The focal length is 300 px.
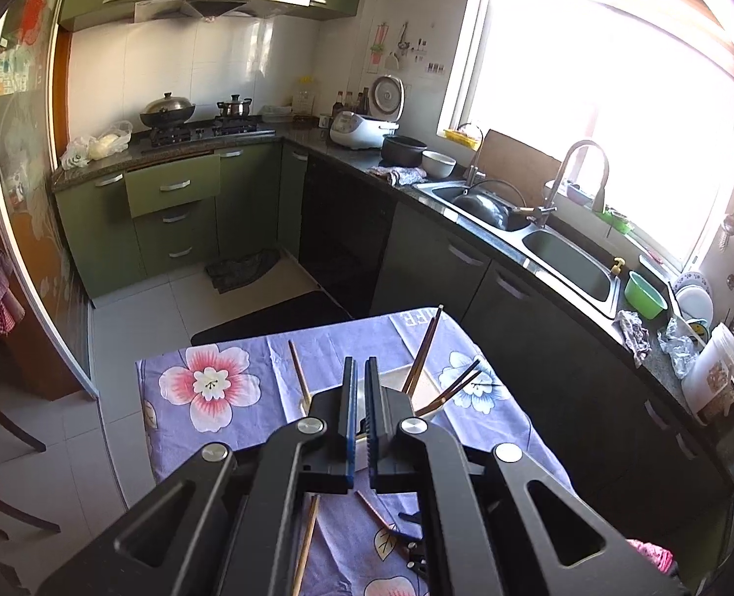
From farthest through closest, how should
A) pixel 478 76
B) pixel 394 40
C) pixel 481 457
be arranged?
pixel 394 40 → pixel 478 76 → pixel 481 457

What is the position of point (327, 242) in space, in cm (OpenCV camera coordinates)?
(-19.0, -27.2, 145.2)

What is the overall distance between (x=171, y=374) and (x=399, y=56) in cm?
183.4

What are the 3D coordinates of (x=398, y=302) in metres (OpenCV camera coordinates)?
(0.125, 0.019, 1.205)

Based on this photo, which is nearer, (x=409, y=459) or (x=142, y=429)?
(x=409, y=459)

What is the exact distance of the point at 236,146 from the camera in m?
1.299

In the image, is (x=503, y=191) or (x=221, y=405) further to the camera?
(x=503, y=191)

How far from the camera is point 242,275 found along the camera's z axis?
5.579 ft

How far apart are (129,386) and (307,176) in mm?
1325

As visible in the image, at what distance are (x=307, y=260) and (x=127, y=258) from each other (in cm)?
104.1

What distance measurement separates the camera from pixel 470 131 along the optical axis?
4.337 feet

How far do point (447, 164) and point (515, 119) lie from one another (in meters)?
0.489

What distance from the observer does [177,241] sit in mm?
1402

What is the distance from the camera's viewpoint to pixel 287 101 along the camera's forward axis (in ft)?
5.953

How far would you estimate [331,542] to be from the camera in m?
0.282

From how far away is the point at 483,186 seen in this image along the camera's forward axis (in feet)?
3.922

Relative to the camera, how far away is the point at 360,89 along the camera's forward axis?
1.563m

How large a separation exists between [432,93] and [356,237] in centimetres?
91.0

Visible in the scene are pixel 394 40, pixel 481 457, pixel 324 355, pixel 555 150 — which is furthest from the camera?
pixel 394 40

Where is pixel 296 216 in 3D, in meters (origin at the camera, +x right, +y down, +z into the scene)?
(-0.387, -0.451, 1.605)

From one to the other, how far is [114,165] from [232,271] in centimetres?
96.2

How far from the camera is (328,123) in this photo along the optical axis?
1732 millimetres

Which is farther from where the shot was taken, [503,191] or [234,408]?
[503,191]
